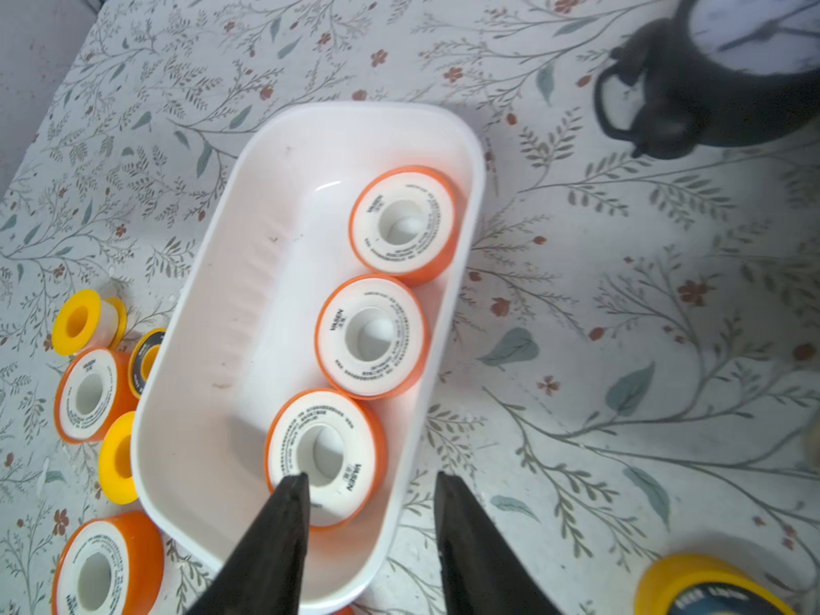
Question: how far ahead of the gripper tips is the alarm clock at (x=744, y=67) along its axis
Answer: Moving straight along its axis, the tool tip reaches the level of the alarm clock at (x=744, y=67) after 14.9 centimeters.

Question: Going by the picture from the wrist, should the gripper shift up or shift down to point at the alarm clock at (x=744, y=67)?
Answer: In my own camera frame, to point at the alarm clock at (x=744, y=67) I have to go up.

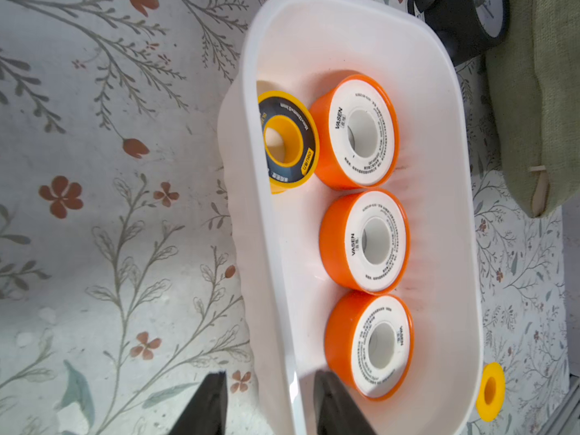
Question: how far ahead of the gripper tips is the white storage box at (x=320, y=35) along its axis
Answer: Moving straight along its axis, the tool tip reaches the level of the white storage box at (x=320, y=35) after 12.1 centimeters.

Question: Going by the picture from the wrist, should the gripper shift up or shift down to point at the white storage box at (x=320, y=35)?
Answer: In my own camera frame, to point at the white storage box at (x=320, y=35) I have to go up.

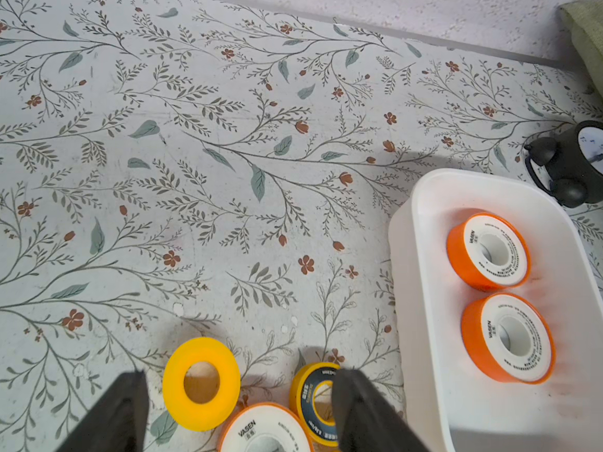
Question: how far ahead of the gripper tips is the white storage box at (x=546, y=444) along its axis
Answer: Moving straight along its axis, the tool tip reaches the level of the white storage box at (x=546, y=444) after 11.0 centimeters.

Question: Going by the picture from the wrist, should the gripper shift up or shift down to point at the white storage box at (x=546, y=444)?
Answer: In my own camera frame, to point at the white storage box at (x=546, y=444) I have to go down.

